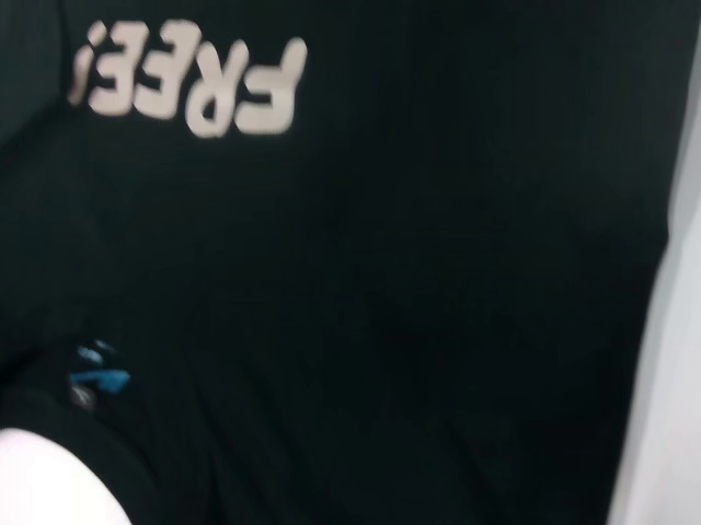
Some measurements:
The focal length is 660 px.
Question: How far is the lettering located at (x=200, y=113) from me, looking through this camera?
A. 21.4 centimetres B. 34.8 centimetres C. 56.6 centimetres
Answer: B

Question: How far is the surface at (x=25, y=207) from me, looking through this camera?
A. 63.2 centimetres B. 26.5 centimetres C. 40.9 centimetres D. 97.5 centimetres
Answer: C

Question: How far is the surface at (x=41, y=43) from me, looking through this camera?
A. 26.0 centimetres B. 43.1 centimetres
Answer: B

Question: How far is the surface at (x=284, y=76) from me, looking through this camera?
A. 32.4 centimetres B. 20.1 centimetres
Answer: A

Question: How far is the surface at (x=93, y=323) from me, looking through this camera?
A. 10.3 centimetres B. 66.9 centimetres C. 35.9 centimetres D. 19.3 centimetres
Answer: C

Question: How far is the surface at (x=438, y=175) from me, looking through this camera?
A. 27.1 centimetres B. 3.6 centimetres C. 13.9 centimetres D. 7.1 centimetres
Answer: A

